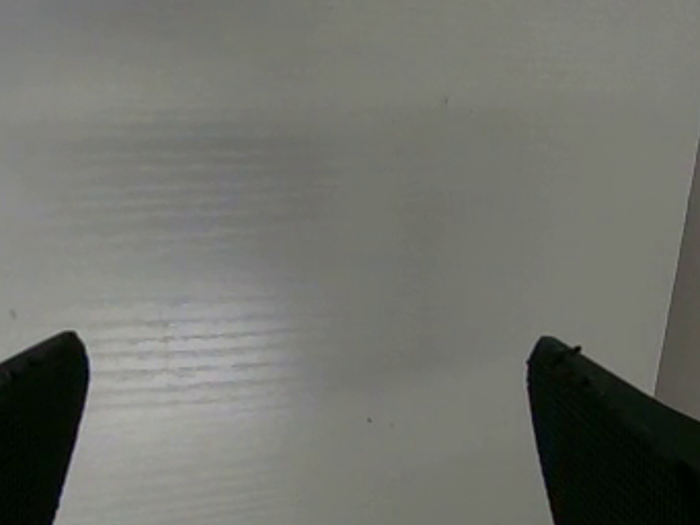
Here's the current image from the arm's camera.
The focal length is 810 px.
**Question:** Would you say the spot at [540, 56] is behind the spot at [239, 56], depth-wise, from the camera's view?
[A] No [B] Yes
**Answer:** [B]

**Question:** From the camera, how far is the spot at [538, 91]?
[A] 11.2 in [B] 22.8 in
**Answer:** [A]

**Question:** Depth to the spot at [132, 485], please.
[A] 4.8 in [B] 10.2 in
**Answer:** [B]

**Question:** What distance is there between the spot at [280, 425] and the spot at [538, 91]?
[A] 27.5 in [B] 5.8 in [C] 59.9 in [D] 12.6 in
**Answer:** [B]

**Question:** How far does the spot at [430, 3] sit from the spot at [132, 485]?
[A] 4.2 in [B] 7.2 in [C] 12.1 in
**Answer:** [B]

